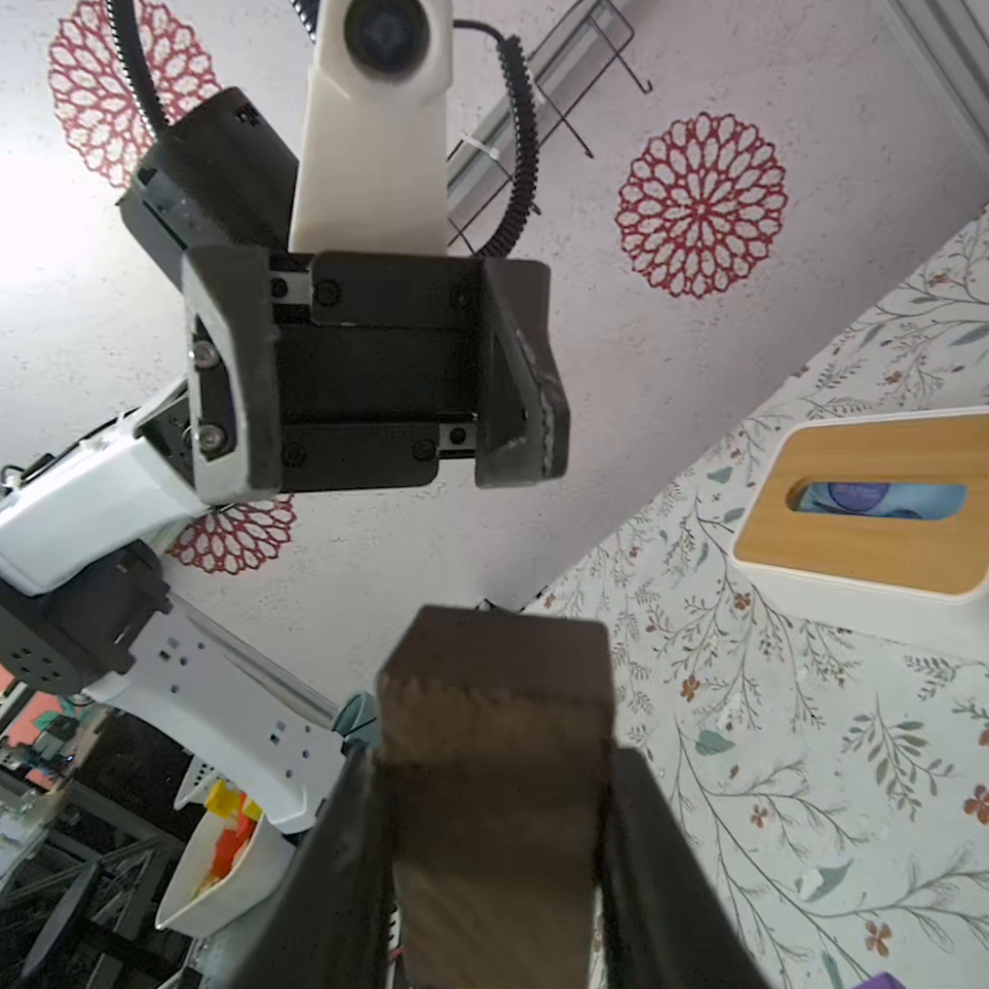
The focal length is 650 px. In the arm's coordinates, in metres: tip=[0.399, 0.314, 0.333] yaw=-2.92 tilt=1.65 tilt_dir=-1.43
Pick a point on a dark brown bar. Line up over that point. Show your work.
Dark brown bar: pixel (496, 817)
Spot straight below the gripper: below the image
Offset right in the image ≈ 0.007 m
Offset up in the image ≈ -0.012 m (measured parallel to the ground, though from here the point appears above the landing spot)
Image right, in the arm's axes = (cos(yaw), sin(yaw)) = (cos(-2.92), sin(-2.92)) = (-0.976, -0.220)
Image up, in the arm's axes = (-sin(yaw), cos(yaw)) = (0.220, -0.976)
Move = offset right × image right + offset up × image up = 0.007 × (-0.976, -0.220) + (-0.012) × (0.220, -0.976) = (-0.009, 0.010) m
New position = tip + move = (0.399, 0.314) + (-0.009, 0.010) = (0.390, 0.324) m
Distance to move = √((-0.009)² + 0.010²) = 0.013 m
Lined up already (within 0.02 m)? 0.013 < 0.02, so yes
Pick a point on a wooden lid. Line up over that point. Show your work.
Wooden lid: pixel (905, 513)
Spot straight below the gripper: below the image
Offset right in the image ≈ 0.098 m
Offset up in the image ≈ 0.268 m
Image right, in the arm's axes = (cos(yaw), sin(yaw)) = (cos(-2.92), sin(-2.92)) = (-0.976, -0.220)
Image up, in the arm's axes = (-sin(yaw), cos(yaw)) = (0.220, -0.976)
Move = offset right × image right + offset up × image up = 0.098 × (-0.976, -0.220) + 0.268 × (0.220, -0.976) = (-0.037, -0.283) m
New position = tip + move = (0.399, 0.314) + (-0.037, -0.283) = (0.362, 0.031) m
Distance to move = √((-0.037)² + (-0.283)²) = 0.285 m
Lined up already (within 0.02 m)? 0.285 ≥ 0.02, so no
